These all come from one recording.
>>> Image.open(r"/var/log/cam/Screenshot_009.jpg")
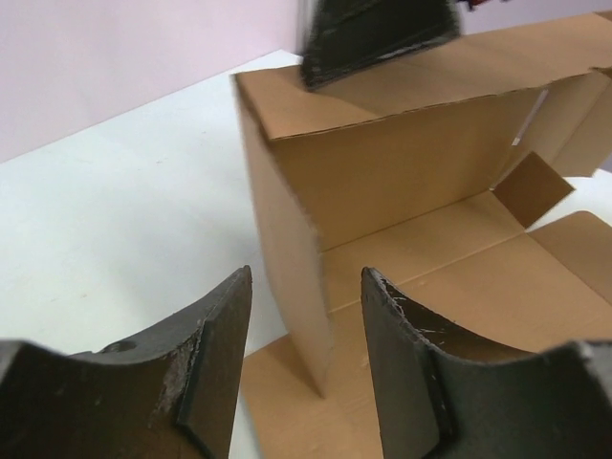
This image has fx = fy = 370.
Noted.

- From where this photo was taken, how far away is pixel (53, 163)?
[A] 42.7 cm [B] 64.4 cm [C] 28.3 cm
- [A]
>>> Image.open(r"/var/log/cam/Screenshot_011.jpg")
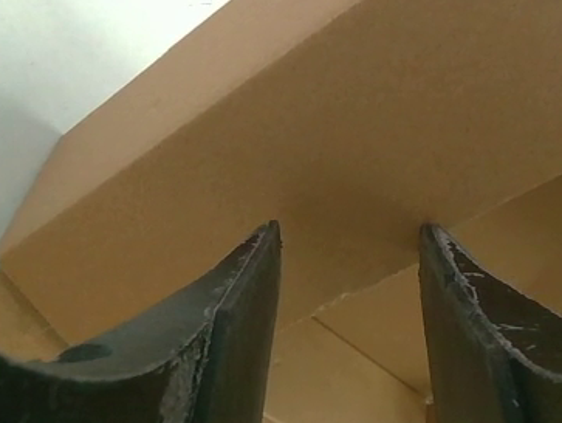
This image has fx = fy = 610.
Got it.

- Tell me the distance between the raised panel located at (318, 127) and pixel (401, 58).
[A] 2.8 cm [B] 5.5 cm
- [A]
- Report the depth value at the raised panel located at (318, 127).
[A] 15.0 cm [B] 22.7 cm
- [A]
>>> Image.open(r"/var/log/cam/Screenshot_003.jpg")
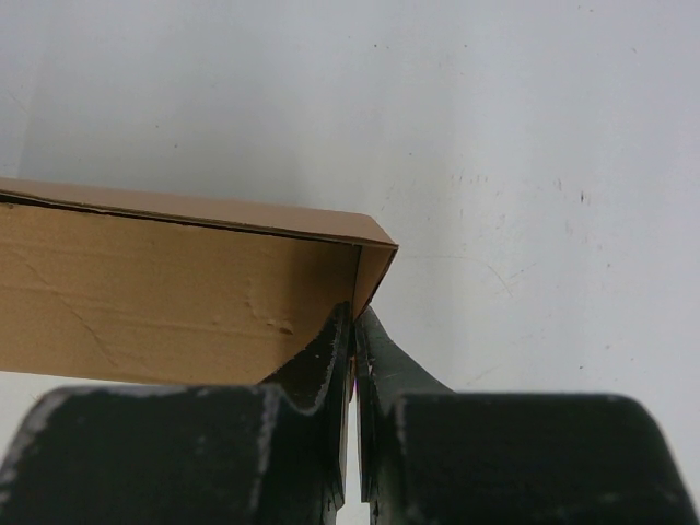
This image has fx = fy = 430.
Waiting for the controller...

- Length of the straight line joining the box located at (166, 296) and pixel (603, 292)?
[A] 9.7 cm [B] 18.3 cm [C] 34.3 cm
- [C]
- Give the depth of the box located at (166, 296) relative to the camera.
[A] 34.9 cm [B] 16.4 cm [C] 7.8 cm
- [B]
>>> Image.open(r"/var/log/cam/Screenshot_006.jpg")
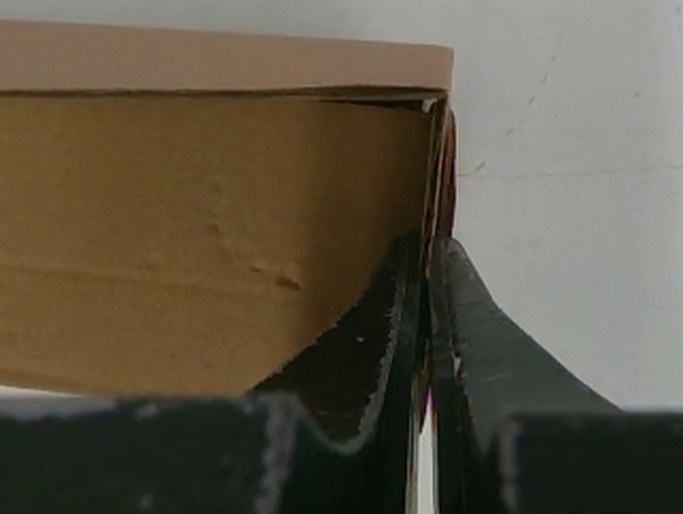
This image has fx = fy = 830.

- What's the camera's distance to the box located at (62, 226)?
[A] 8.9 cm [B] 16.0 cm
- [B]
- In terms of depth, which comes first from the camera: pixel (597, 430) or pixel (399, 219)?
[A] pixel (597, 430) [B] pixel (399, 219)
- [A]
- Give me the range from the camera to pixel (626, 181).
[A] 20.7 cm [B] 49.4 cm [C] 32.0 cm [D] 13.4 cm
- [C]
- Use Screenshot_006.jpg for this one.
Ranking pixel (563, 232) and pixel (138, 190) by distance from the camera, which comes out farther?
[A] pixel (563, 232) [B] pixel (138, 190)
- [A]
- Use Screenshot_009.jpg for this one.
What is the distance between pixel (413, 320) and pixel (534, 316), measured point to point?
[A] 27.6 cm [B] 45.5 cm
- [A]
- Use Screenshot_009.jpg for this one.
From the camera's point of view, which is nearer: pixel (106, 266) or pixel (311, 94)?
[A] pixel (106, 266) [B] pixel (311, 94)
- [B]
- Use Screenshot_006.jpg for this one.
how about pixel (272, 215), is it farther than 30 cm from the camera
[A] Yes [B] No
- [B]
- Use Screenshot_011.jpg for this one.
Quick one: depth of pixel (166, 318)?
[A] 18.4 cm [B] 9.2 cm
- [B]
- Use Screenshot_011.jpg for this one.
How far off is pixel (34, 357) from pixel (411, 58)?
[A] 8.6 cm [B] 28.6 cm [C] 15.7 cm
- [C]
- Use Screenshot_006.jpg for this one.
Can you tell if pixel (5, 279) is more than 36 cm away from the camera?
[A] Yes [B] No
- [B]
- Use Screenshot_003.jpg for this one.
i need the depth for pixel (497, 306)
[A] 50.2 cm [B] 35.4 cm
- [B]
